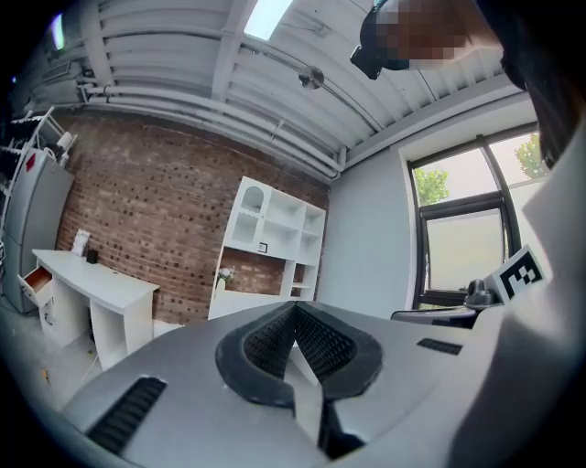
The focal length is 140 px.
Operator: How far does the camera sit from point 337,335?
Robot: 6cm
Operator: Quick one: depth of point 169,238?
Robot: 102cm
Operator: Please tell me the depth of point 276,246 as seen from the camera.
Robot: 148cm
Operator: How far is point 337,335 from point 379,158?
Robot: 188cm
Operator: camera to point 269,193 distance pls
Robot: 124cm
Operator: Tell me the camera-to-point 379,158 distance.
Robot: 137cm
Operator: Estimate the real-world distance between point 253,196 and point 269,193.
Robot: 15cm
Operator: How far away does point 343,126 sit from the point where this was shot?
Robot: 138cm
